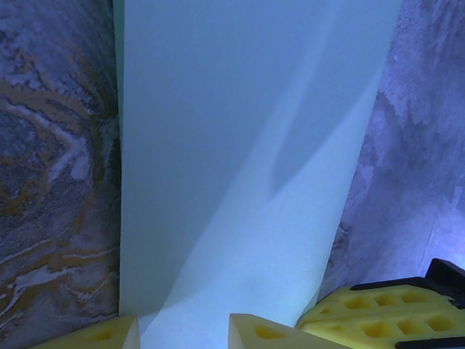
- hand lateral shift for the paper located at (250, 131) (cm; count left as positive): -1.7
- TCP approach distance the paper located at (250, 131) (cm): 2.8
